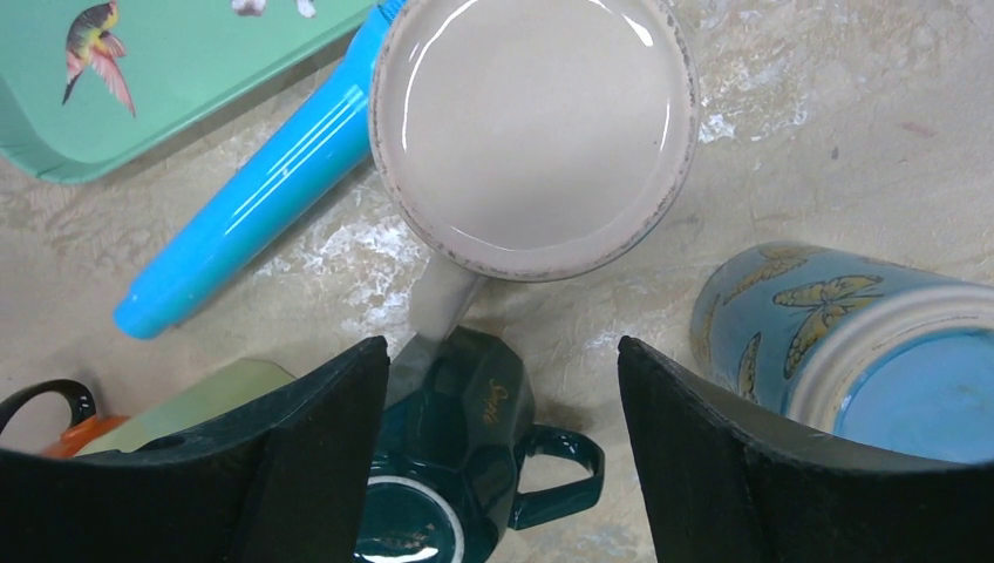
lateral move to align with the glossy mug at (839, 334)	Right: 3.8 inches.
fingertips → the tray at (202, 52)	9.0 inches.
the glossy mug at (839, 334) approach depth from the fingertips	0.2 inches.
